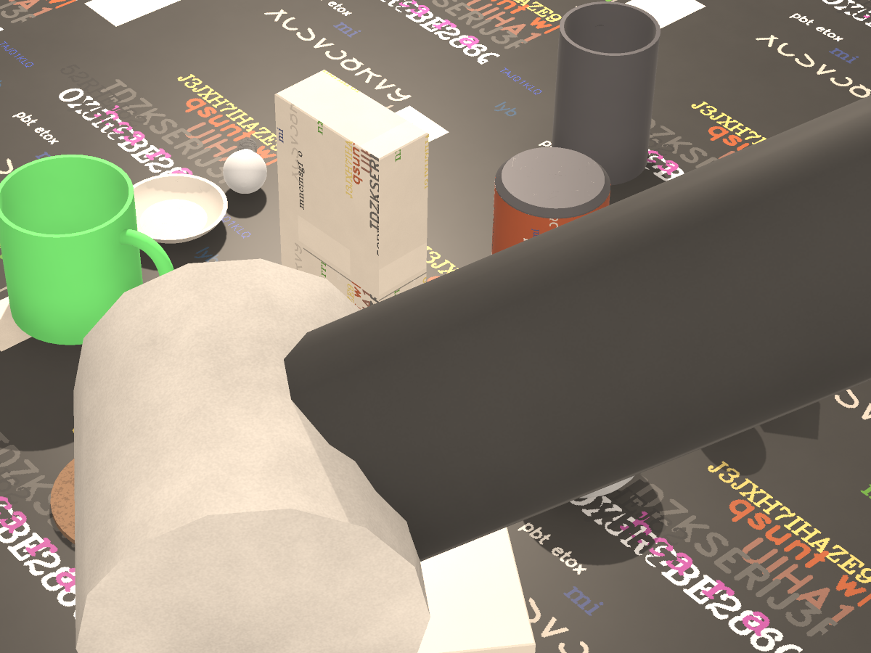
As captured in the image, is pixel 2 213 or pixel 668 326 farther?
pixel 2 213

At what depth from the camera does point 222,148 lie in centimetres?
150.3

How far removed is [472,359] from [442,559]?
568mm

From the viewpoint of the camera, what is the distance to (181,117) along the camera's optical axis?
1.53 metres

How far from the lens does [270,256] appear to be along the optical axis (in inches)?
55.39

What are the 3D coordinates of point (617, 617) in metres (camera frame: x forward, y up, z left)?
(1.162, -0.166, -0.104)

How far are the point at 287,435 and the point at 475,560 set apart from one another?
57.0 cm

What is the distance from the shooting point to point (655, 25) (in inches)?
56.48

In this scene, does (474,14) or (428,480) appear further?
(474,14)

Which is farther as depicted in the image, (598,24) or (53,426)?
(598,24)

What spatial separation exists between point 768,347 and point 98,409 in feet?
0.62

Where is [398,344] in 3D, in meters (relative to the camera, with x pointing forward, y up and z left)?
(0.555, -0.005, 0.010)

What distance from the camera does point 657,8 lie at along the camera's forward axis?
1.66 metres

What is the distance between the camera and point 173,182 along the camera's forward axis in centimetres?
145.0

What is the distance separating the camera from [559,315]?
54.4 cm

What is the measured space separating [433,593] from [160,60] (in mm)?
653

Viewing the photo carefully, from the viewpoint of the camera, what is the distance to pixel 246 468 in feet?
1.75
